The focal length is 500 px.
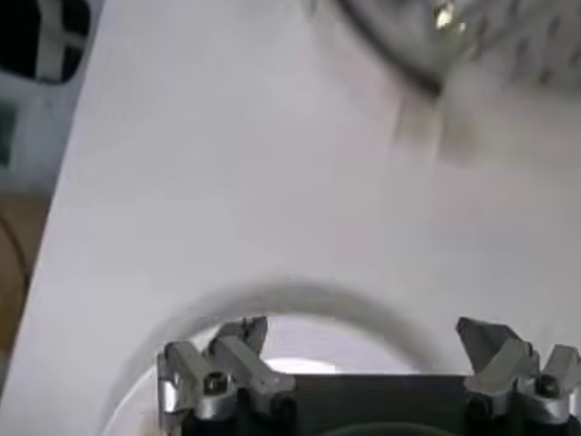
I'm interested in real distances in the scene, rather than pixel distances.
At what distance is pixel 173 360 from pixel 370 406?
67 mm

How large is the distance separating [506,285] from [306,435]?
35.1 cm

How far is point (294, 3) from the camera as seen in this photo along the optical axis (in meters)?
0.434

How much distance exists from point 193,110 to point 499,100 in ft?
0.900

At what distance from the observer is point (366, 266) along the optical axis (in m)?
0.435

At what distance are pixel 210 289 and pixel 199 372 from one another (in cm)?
28.2

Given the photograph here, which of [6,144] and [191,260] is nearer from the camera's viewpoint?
[191,260]

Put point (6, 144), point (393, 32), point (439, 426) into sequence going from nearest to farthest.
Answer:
1. point (439, 426)
2. point (393, 32)
3. point (6, 144)

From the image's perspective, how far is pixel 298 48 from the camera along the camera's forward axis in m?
0.435

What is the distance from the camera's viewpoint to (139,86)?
1.432 feet

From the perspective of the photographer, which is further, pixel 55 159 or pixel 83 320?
pixel 55 159

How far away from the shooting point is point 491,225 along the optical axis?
434 mm

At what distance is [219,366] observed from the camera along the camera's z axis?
6.90 inches

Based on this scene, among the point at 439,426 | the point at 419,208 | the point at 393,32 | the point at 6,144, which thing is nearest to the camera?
the point at 439,426

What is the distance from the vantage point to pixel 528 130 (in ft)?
0.790

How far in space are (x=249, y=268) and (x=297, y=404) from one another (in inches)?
11.26

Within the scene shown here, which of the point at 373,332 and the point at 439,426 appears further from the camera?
the point at 373,332

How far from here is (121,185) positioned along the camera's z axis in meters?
0.437

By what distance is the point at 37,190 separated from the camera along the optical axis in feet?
3.313

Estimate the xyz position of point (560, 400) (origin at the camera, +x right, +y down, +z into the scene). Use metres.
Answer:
(0.078, 0.053, 0.138)

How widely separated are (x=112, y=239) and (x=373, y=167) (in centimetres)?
23.0

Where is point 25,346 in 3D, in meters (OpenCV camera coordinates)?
(-0.218, 0.106, 0.438)

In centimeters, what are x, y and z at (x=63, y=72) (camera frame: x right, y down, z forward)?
(-40.8, -26.4, 94.3)
